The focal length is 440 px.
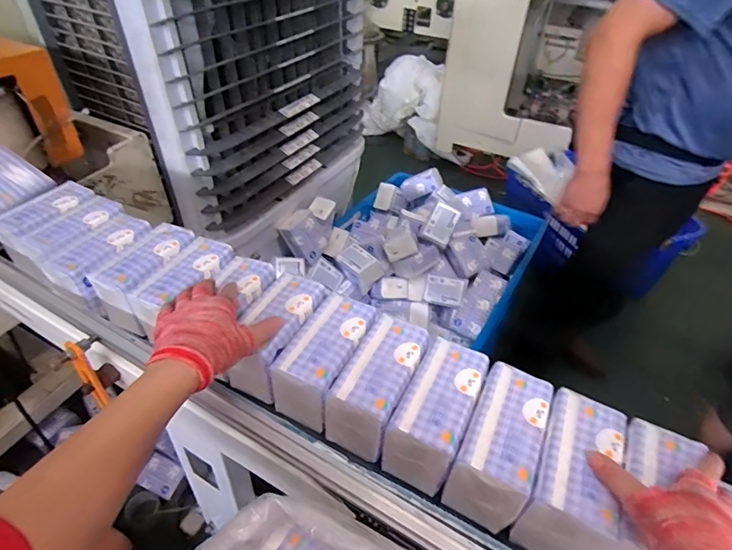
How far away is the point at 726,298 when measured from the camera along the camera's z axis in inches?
86.50

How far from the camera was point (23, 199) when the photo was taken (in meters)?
0.64

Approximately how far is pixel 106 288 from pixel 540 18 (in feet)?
7.95

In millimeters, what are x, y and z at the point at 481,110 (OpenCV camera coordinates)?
(584, -832, 2244)

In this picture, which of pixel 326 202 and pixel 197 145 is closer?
pixel 197 145

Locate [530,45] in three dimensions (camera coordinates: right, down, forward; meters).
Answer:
(0.864, -1.203, 2.332)

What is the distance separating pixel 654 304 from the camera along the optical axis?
7.746ft

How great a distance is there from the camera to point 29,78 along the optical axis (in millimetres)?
660

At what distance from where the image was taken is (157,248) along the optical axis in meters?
0.55

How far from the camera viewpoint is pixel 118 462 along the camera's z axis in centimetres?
31.5

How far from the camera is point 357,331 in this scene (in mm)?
473

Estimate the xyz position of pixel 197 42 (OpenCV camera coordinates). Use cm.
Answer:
(-30.1, -41.5, 79.3)

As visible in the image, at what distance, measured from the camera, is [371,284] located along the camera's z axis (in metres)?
1.32

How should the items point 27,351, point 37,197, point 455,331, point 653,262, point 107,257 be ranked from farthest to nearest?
point 653,262 > point 27,351 > point 455,331 > point 37,197 > point 107,257

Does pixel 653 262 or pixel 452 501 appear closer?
pixel 452 501

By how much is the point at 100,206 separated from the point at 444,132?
2049 mm

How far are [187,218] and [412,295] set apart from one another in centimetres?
68.1

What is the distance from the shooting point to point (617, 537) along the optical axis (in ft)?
1.10

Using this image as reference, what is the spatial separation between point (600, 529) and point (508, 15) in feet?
6.90

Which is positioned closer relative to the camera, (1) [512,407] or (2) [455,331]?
(1) [512,407]

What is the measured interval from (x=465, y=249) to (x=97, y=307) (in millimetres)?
993

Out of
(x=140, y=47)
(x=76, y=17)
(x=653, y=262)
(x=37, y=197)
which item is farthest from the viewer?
(x=653, y=262)

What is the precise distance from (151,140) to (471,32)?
1713 millimetres
